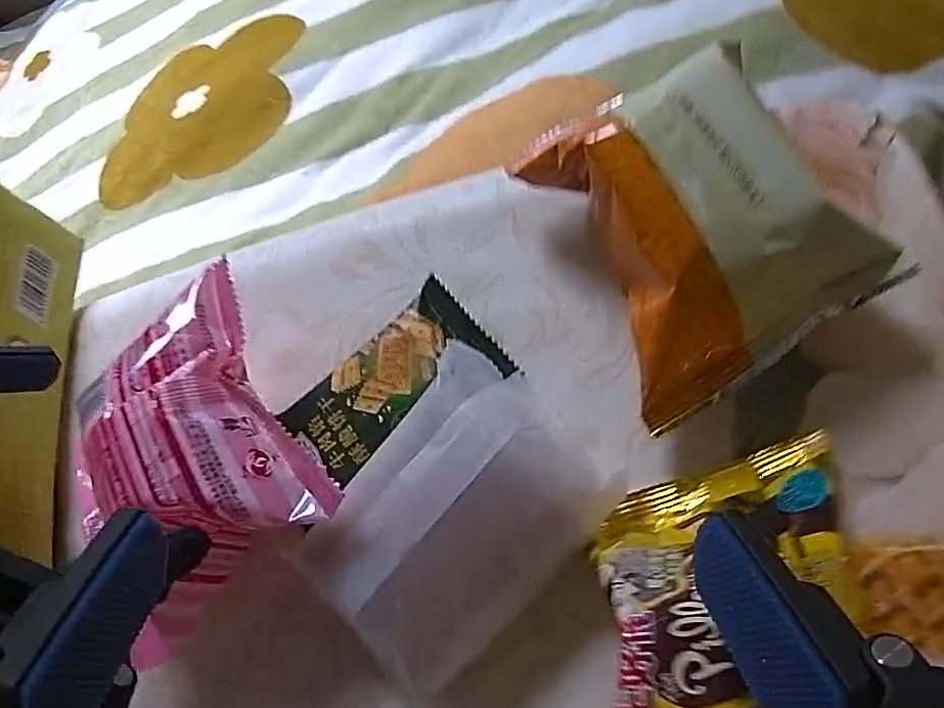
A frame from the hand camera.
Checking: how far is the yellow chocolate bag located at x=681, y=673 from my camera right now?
11cm

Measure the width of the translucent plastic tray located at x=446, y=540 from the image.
7cm

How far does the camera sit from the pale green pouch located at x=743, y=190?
16cm

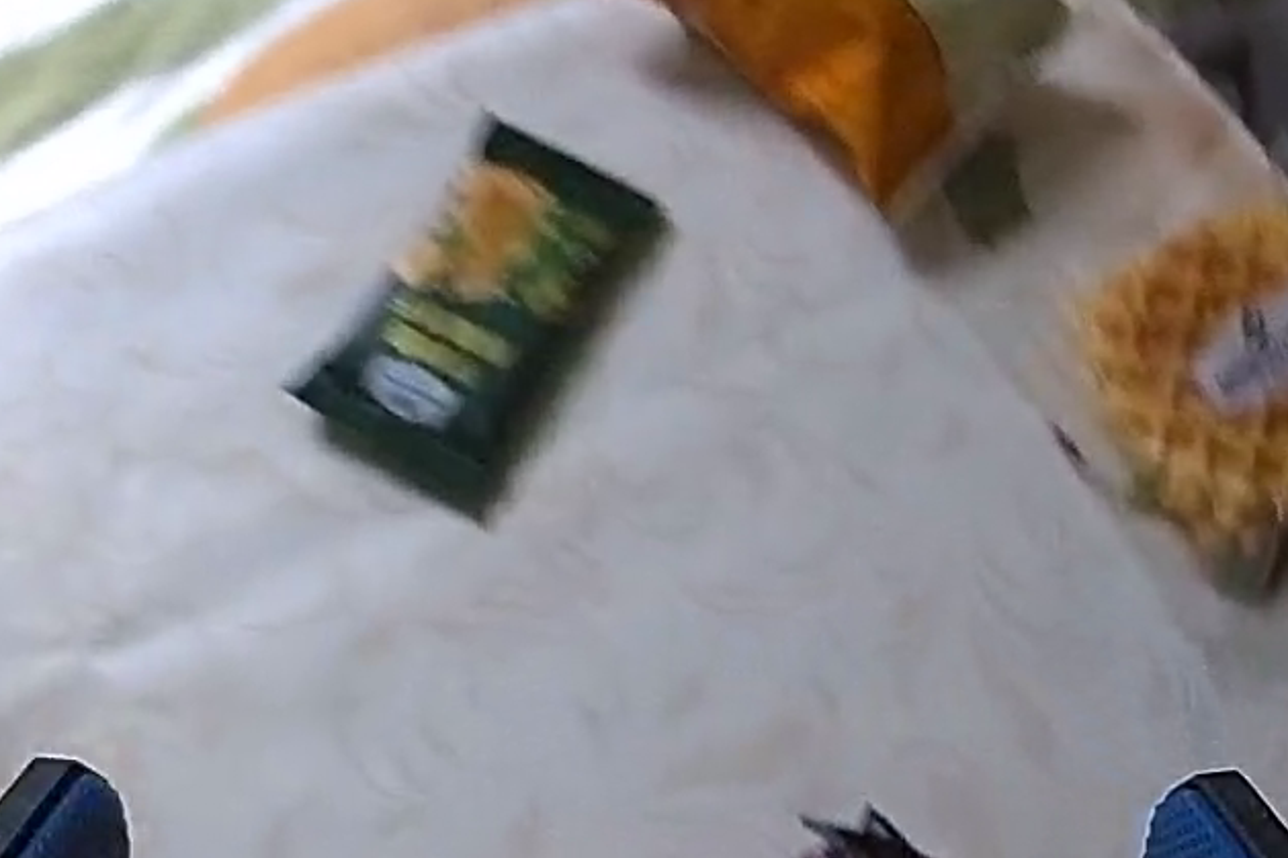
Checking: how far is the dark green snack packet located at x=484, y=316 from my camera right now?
31cm

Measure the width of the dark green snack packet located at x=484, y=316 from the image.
5cm

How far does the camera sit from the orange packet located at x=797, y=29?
33cm

